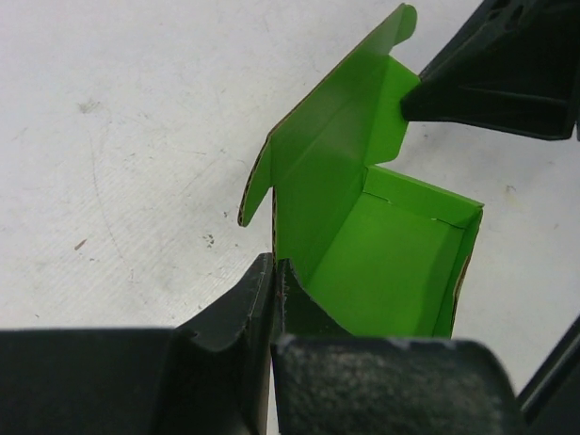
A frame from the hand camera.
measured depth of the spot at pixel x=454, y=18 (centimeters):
36.0
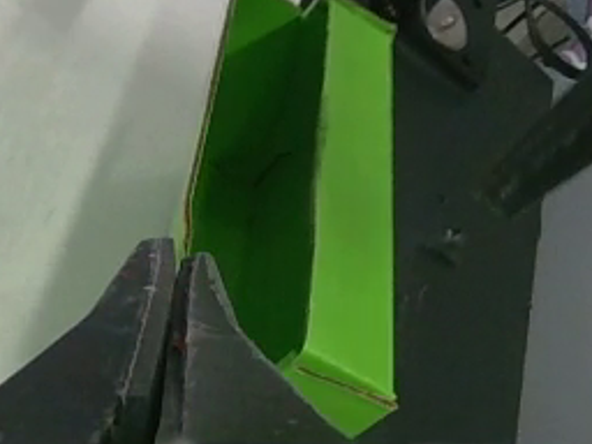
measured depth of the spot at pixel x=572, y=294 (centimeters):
43.7
